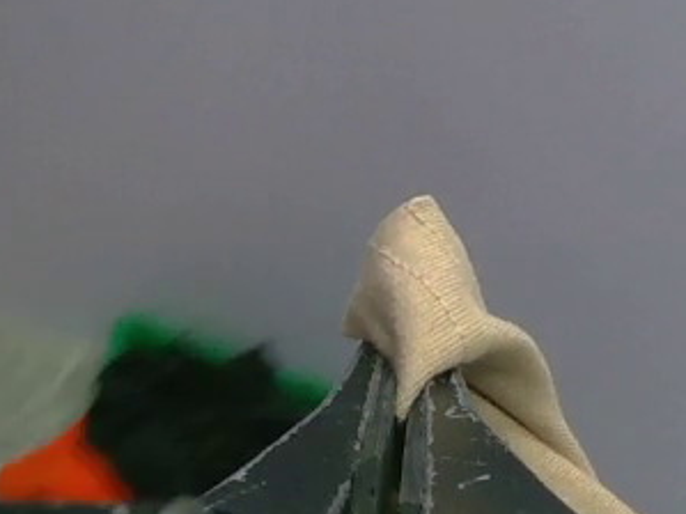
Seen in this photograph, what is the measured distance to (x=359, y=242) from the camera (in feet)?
2.531

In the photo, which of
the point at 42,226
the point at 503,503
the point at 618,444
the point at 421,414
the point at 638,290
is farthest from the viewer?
the point at 618,444

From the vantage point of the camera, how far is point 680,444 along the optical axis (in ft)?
3.183

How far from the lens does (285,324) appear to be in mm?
830

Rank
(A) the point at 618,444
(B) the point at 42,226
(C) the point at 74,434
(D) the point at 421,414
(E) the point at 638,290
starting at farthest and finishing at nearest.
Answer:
(A) the point at 618,444, (E) the point at 638,290, (B) the point at 42,226, (C) the point at 74,434, (D) the point at 421,414

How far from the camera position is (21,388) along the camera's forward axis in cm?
76.8

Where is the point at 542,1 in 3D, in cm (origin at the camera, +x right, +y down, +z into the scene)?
(14.3, -18.4, 63.1)

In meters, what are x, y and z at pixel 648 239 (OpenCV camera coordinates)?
(0.273, -0.015, 0.779)

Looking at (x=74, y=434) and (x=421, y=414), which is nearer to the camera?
(x=421, y=414)

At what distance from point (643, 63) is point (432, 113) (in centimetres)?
16.7

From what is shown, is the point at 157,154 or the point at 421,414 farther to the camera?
the point at 157,154

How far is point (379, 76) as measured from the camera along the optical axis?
0.669 meters

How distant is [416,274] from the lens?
0.469ft

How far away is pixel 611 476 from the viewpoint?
1.002 m

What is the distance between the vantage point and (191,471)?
67.2cm

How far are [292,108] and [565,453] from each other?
1.789 feet

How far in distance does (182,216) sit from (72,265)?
10.6cm

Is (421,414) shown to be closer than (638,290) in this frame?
Yes

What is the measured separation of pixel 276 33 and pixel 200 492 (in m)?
0.335

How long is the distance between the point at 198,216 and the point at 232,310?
0.108 meters

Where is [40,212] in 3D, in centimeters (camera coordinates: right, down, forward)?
(-23.7, -3.6, 74.2)

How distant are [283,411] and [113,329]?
17.9cm

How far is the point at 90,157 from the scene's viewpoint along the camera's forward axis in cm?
70.9
